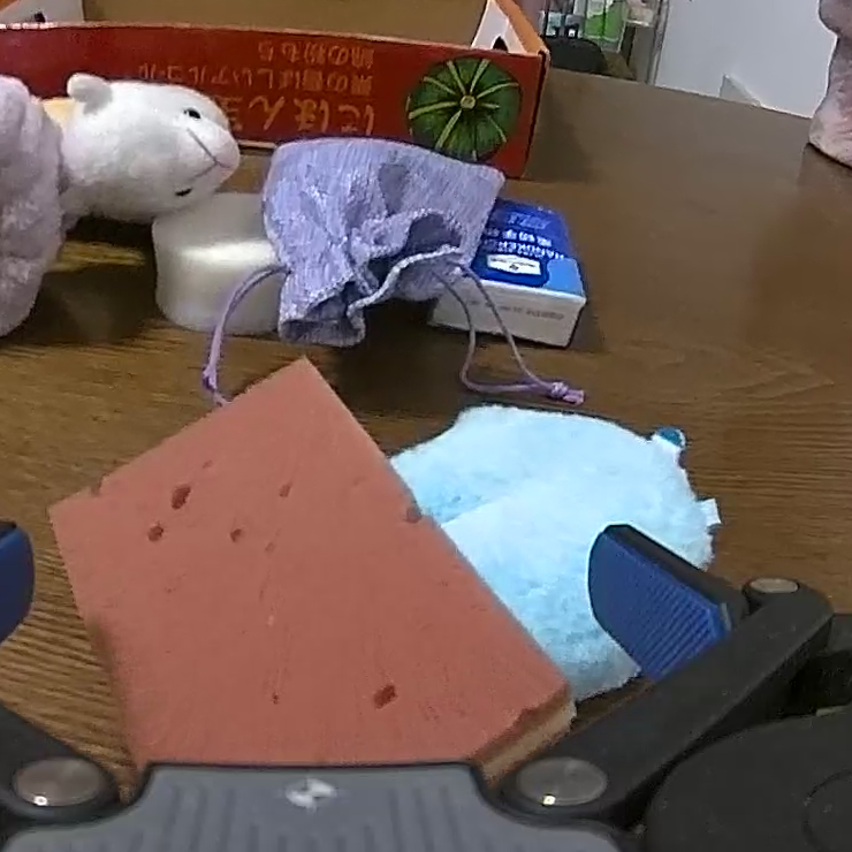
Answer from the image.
> To get the pink sponge sharp after focusing on the white soft toy, would the focus have to move closer in?
yes
> In the image, which direction should the white block @ (215,259) be nudged to increase its distance from the lavender drawstring pouch, left or right?
left
> Would the test x > width / 2 evaluate to true for the open cardboard box @ (244,52)?
no
> Hooking the white soft toy and towing it leftward across the picture would take it which way, away from the centre or toward the centre?
away from the centre
> If the photo were flipped upside down, which of the white block @ (215,259) or the pink sponge would end up nearer the top edge?
the pink sponge
> If this photo were flipped vertically, which side of the lavender drawstring pouch would the white block @ (215,259) appear on, left or right?
left
